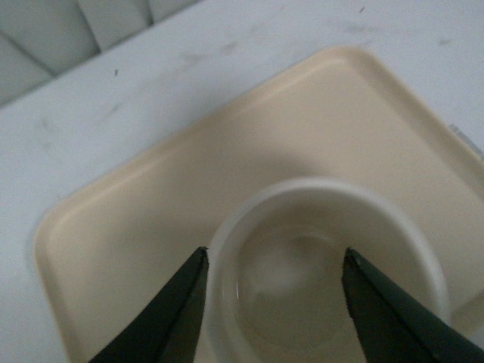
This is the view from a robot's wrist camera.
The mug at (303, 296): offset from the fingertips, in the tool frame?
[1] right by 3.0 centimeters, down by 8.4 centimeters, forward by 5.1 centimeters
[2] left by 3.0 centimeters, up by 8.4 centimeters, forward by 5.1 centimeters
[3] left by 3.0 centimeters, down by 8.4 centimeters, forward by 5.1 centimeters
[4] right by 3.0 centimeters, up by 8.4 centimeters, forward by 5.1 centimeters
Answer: 1
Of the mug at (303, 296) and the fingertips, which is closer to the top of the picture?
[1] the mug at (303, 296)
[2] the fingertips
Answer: 2
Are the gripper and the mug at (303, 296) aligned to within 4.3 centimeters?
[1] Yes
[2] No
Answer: 2
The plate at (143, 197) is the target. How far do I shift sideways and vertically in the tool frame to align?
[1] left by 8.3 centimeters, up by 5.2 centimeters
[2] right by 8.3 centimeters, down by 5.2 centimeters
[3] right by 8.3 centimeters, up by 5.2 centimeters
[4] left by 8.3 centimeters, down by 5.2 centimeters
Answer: 4
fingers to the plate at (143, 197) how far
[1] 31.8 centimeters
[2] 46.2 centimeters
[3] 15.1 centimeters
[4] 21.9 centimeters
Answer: 3
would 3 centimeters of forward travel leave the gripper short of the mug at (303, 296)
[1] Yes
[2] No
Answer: 1
